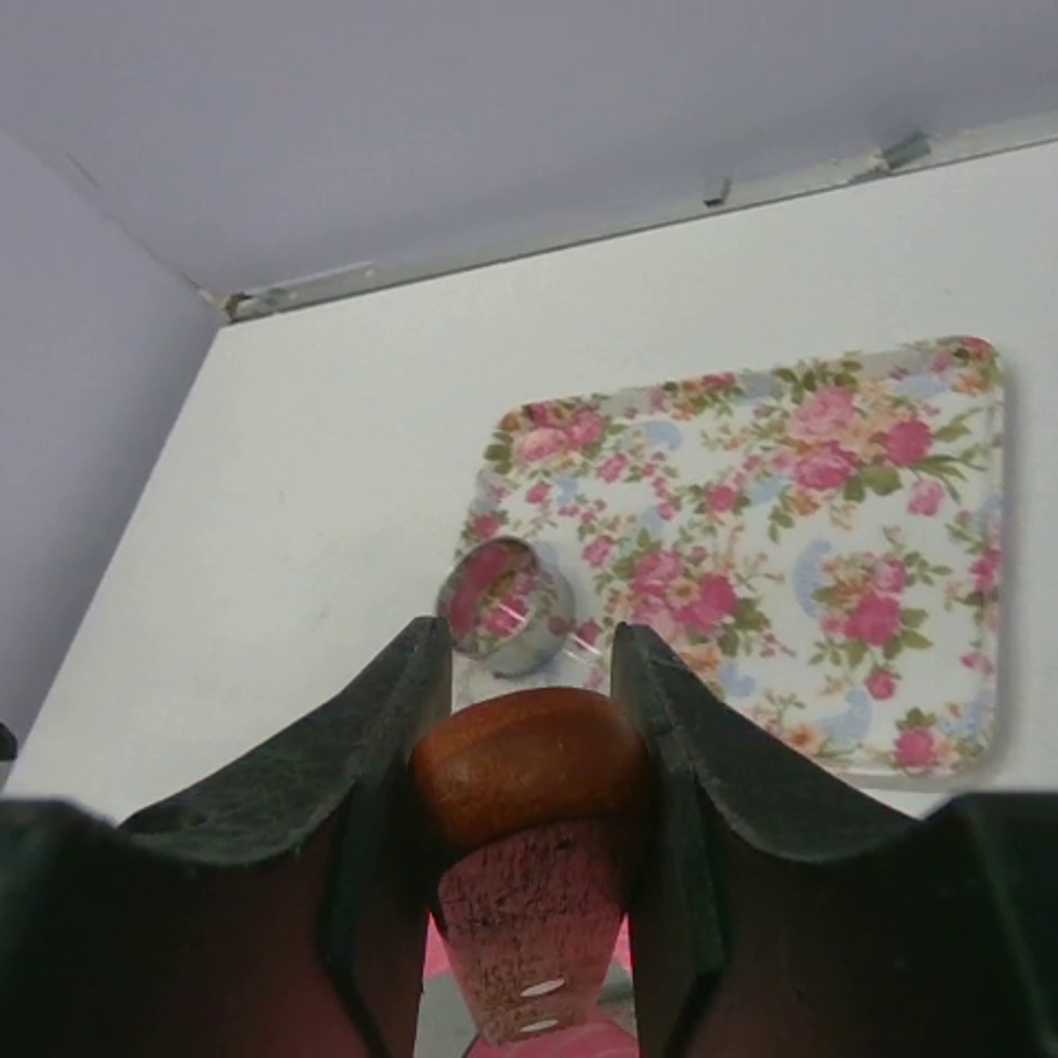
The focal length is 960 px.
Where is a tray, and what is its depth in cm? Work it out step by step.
Pixel: (759, 508)
Endpoints: (543, 558), (1001, 558)
Apparent size = 1001 - 543 = 458 px
Physical size ≈ 23.7 cm
Depth = focal length × physical size / apparent size = 960 × 23.7 / 458 = 49.7 cm
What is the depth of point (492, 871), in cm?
10.3
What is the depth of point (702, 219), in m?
0.614
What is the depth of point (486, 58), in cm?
59.6
